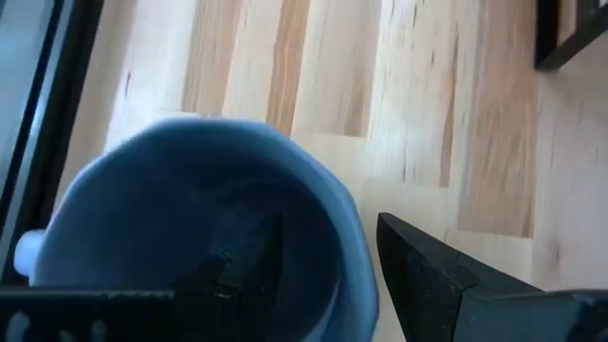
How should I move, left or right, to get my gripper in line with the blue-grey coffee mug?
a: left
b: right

a

